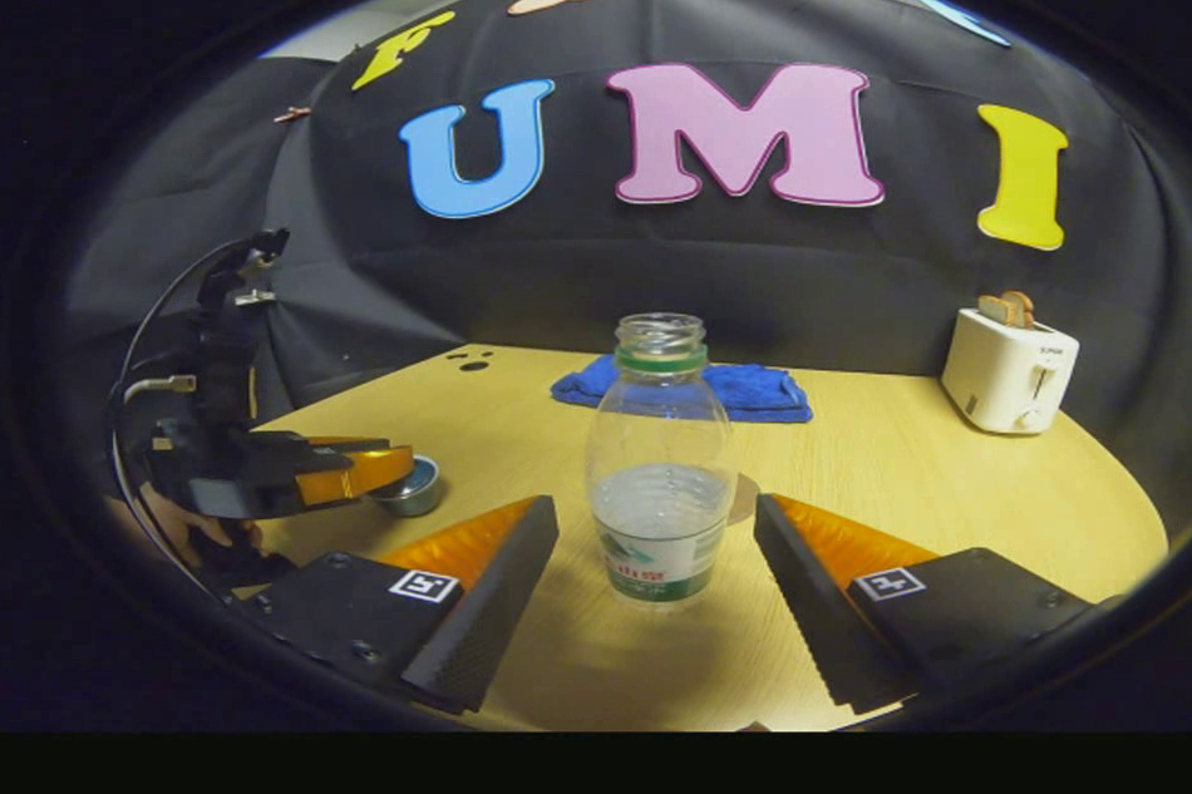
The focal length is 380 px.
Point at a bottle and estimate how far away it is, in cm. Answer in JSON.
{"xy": [661, 476], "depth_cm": 15.0}
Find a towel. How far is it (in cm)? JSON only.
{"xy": [757, 390], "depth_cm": 52.3}
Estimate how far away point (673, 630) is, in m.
0.184
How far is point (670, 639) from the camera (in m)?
0.177
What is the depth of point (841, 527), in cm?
11.1
